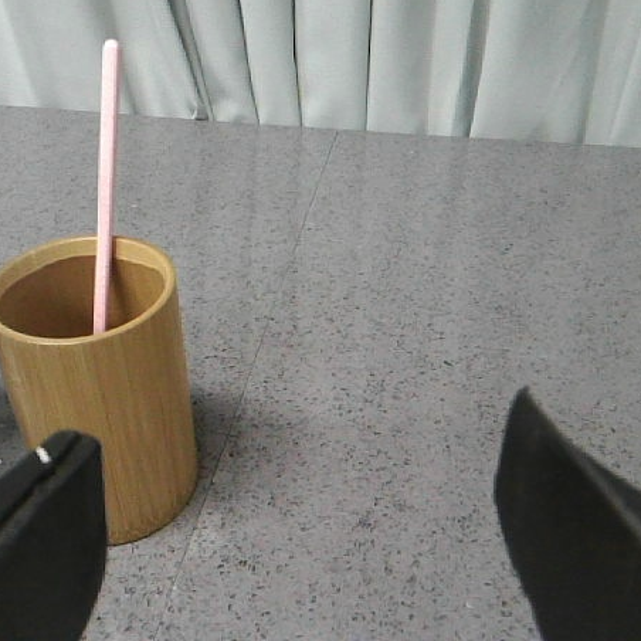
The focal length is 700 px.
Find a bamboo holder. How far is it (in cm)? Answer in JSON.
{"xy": [114, 386], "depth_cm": 29.0}
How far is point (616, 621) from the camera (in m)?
0.078
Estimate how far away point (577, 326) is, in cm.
47.7
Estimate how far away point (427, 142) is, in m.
0.724
